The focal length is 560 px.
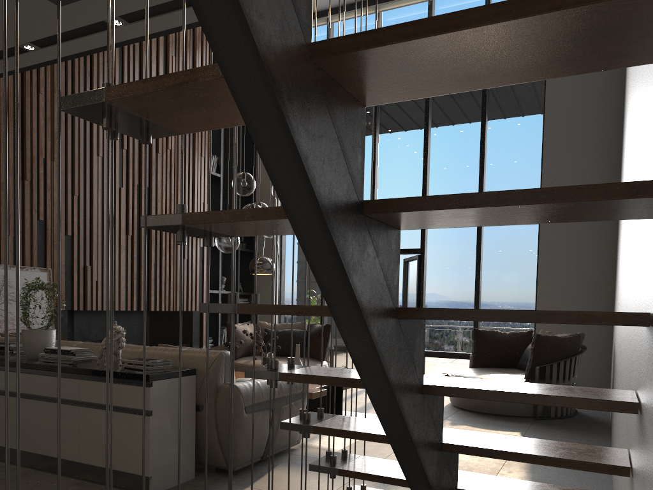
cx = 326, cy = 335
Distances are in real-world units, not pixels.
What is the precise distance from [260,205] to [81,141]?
2317 millimetres

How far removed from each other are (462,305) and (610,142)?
2904 millimetres

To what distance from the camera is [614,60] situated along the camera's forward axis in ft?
3.03

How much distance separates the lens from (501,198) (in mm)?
1047

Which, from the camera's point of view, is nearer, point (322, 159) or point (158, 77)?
point (322, 159)

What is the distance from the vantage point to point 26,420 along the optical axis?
366cm

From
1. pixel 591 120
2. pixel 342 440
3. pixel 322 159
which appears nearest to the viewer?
pixel 322 159

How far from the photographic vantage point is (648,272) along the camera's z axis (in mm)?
1350

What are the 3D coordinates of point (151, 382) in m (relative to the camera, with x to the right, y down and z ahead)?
(-1.00, 0.27, 3.18)

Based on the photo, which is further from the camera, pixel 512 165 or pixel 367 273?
pixel 512 165

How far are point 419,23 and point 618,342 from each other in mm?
3586

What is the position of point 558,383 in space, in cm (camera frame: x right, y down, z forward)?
(245, 50, 589)

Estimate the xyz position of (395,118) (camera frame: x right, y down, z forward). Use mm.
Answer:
(1088, -3443, 8863)

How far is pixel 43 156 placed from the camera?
19.4ft

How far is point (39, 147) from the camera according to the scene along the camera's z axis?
588 cm

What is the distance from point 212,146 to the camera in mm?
8926

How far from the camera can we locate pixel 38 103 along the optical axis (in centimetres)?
586

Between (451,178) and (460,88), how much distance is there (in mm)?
7864

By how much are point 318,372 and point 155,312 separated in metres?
6.69

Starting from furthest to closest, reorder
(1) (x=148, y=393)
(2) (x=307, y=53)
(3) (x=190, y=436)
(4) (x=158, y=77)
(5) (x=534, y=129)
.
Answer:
(5) (x=534, y=129) > (3) (x=190, y=436) > (1) (x=148, y=393) > (4) (x=158, y=77) > (2) (x=307, y=53)

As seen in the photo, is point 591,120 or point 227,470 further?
point 591,120

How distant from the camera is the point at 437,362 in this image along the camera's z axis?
28.4ft

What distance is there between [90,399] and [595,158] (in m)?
6.94
